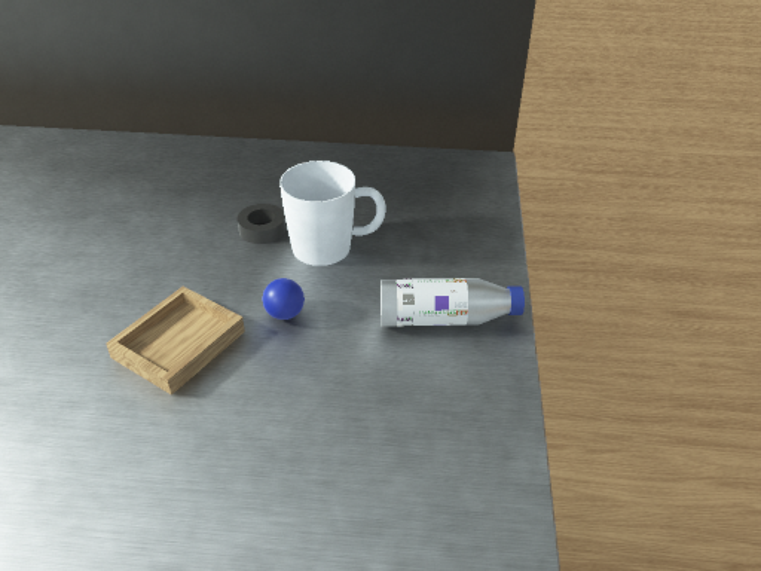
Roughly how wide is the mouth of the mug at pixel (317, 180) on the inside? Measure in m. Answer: 0.079
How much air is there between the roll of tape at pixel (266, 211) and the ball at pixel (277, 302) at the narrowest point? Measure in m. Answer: 0.104
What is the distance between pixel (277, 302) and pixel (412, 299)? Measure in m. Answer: 0.135
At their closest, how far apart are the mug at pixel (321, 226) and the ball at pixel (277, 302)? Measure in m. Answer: 0.060
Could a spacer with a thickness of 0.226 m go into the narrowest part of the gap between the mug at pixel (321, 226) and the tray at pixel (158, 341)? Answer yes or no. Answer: No
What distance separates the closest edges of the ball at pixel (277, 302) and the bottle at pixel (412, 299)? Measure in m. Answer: 0.079
